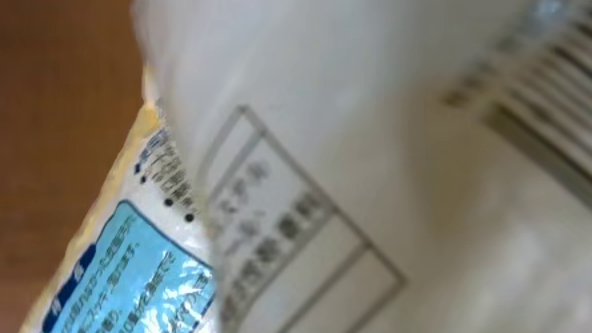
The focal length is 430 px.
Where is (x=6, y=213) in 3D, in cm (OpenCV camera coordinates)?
(-20.0, 3.3, 29.8)

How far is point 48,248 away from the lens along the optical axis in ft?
1.00

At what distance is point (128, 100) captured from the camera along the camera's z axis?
31.6 centimetres

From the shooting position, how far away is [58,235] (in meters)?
0.31

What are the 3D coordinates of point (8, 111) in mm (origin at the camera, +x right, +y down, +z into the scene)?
(-198, -38, 298)

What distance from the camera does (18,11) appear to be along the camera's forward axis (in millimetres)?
299

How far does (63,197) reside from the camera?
1.006 feet

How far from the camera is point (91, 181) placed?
309 millimetres

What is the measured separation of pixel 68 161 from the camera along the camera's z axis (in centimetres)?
30.7

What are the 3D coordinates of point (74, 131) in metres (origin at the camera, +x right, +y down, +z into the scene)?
(-0.157, -0.025, 0.308)

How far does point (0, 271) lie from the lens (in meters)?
0.30

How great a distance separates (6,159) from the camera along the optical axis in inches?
11.74
